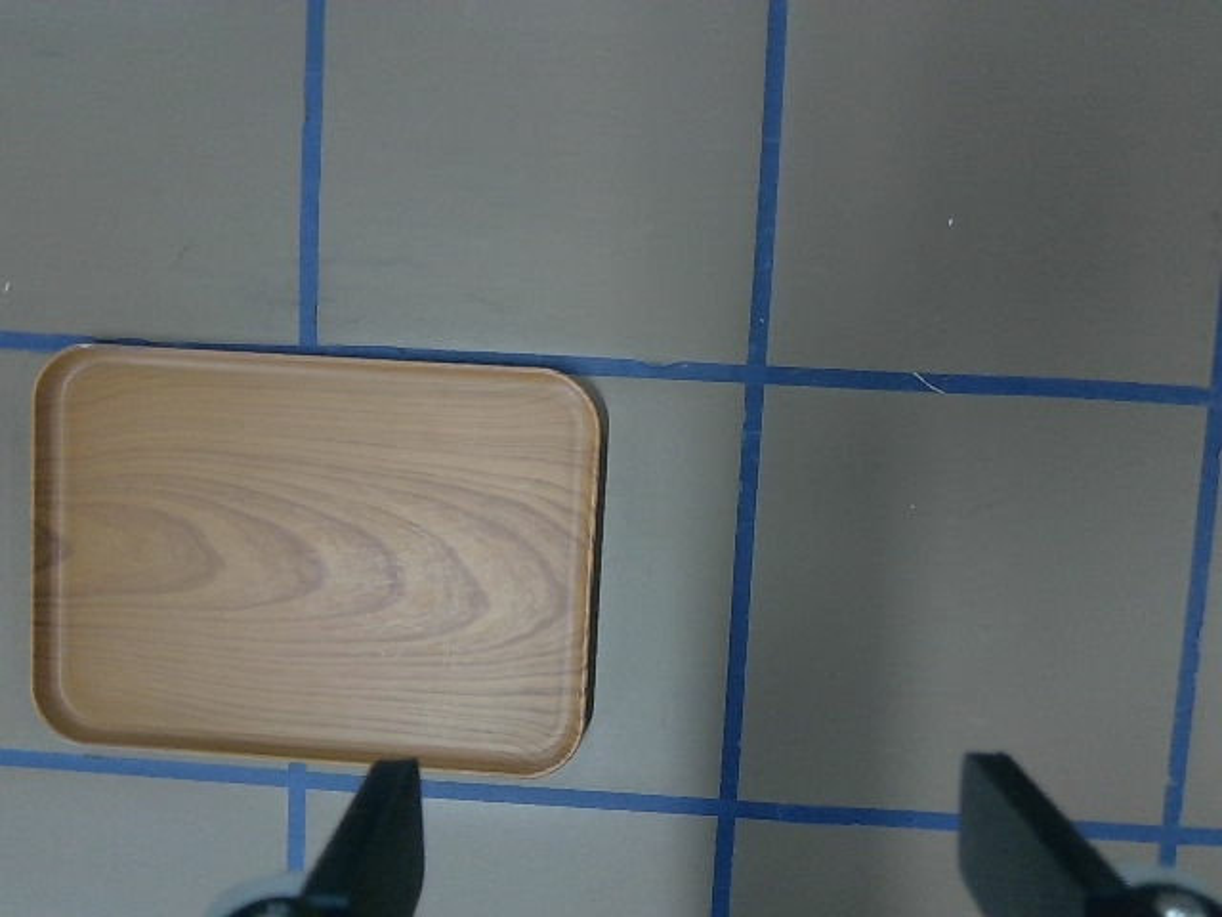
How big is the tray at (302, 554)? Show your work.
True size: about 31.3 cm
Edges: (34, 543), (591, 575)
Apparent size = sqrt((591 - 34)^2 + (575 - 543)^2) = 558 px
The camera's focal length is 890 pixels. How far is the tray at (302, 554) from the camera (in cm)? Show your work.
Depth = focal length * true size / apparent size = 890 * 31.3 / 558 = 49.9 cm
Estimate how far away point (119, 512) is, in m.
0.495
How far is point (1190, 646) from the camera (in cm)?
47.9
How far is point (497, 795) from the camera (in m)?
0.499
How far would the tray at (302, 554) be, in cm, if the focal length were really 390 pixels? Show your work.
Depth = focal length * true size / apparent size = 390 * 31.3 / 558 = 21.9 cm
